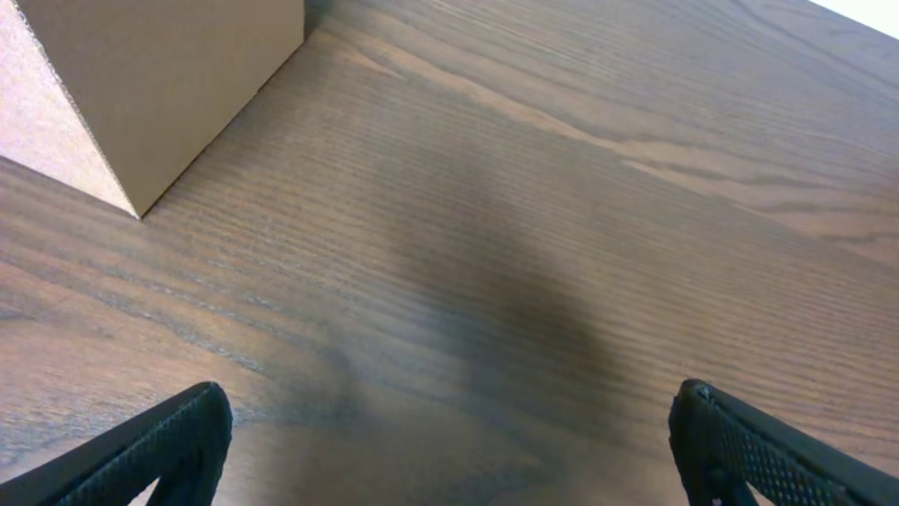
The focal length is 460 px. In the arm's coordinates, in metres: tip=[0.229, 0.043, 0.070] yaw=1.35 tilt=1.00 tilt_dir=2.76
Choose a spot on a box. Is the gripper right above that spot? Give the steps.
Box: pixel (132, 75)
Spot straight below the gripper: (388, 465)
Offset right in the picture ≈ -0.102 m
Offset up in the picture ≈ 0.108 m
Picture right, in the arm's axes = (cos(yaw), sin(yaw)) = (cos(1.35), sin(1.35)) = (0.219, 0.976)
Picture up, in the arm's axes = (-sin(yaw), cos(yaw)) = (-0.976, 0.219)
Move = offset right * picture right + offset up * picture up = -0.102 * (0.219, 0.976) + 0.108 * (-0.976, 0.219) = (-0.128, -0.076) m
Goal = tip + move = (0.229, 0.043) + (-0.128, -0.076) = (0.101, -0.033) m
Length of the move = sqrt((-0.128)^2 + (-0.076)^2) = 0.149 m
Lined up (within 0.02 m)? 0.149 >= 0.02, so no
